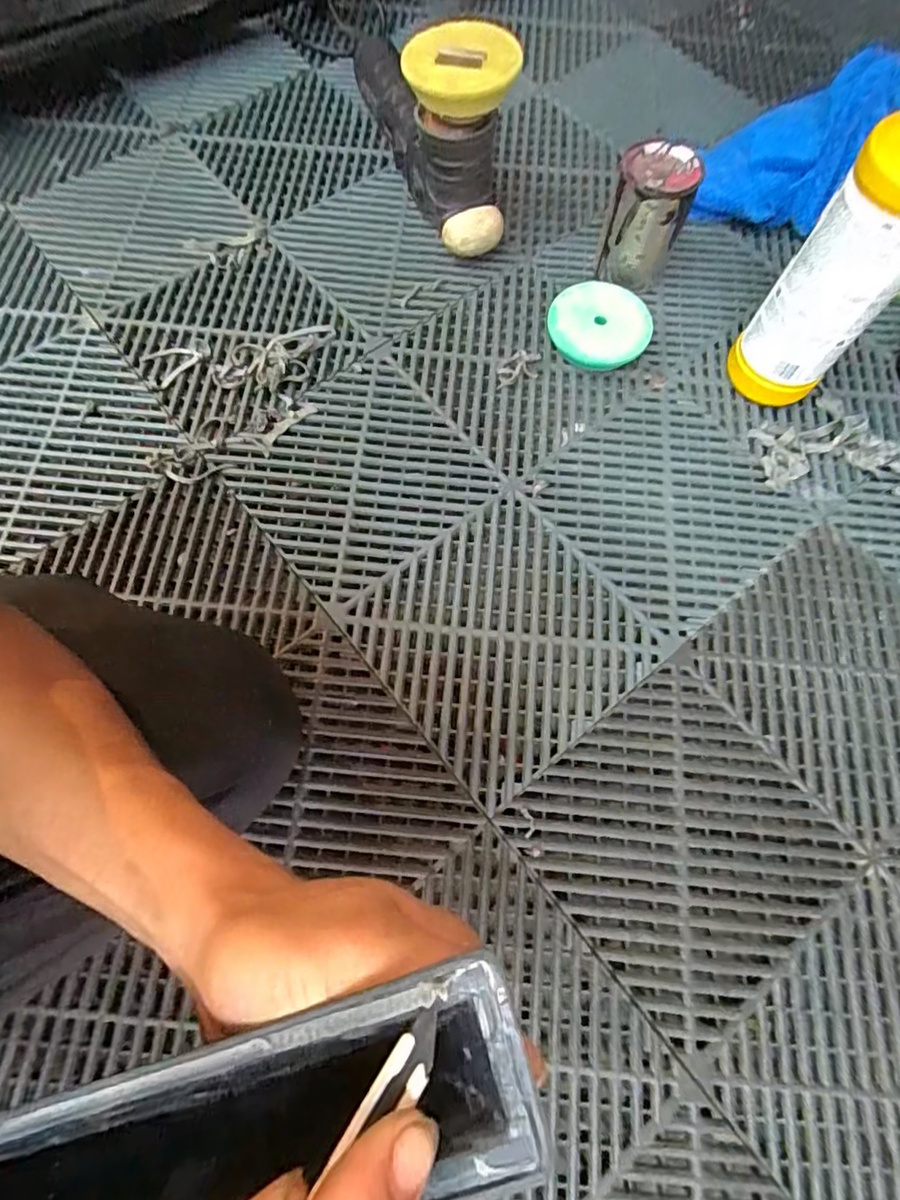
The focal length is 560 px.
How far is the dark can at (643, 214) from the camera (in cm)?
55.1
